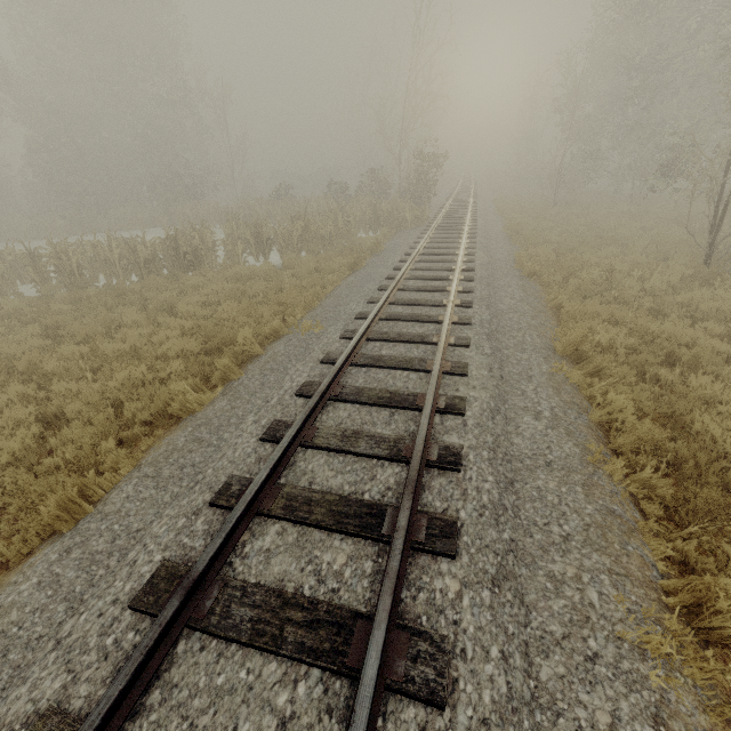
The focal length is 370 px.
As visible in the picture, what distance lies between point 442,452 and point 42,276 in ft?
50.2

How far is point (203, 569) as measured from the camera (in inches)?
117

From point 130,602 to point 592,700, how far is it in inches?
136

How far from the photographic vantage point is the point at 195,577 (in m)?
2.91

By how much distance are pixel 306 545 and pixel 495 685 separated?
175 cm

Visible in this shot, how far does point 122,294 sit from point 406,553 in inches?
489

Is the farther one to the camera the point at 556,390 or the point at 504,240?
the point at 504,240

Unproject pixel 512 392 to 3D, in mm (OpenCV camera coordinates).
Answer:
(2248, 411, 5598)

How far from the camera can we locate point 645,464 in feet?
14.9

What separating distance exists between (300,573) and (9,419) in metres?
5.66

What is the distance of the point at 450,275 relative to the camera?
1048 cm

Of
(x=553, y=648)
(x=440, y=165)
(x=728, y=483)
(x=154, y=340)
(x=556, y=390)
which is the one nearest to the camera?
(x=553, y=648)

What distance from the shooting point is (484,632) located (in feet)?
8.82

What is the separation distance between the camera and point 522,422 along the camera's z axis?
195 inches

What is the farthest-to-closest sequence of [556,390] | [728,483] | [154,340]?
[154,340], [556,390], [728,483]

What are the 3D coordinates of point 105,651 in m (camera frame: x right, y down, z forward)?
(-1.91, 2.11, 2.69)

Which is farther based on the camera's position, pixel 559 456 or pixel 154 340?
pixel 154 340

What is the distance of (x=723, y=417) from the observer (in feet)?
16.7

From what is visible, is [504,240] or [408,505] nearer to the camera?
[408,505]

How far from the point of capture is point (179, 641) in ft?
8.95

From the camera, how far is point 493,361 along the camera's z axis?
248 inches

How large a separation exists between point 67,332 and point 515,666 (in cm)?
1155

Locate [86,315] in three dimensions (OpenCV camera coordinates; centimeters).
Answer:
(-785, -140, 1027)
